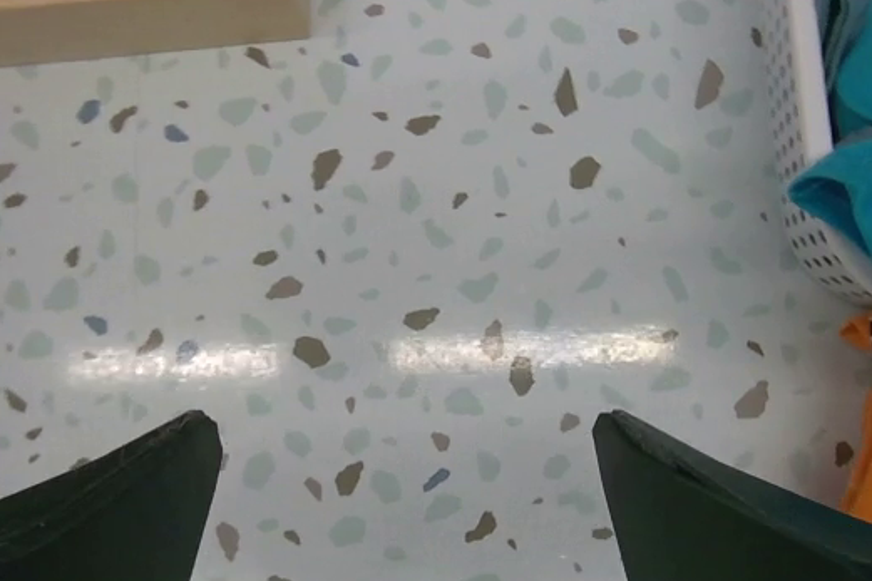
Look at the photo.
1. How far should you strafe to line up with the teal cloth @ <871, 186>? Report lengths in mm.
162 to the right
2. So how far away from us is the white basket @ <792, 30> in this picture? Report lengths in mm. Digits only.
258
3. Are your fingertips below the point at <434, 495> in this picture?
no
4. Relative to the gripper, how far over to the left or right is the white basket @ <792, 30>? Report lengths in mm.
153 to the right
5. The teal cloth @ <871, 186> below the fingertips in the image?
no
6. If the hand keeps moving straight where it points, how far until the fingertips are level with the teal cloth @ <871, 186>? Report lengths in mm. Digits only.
106
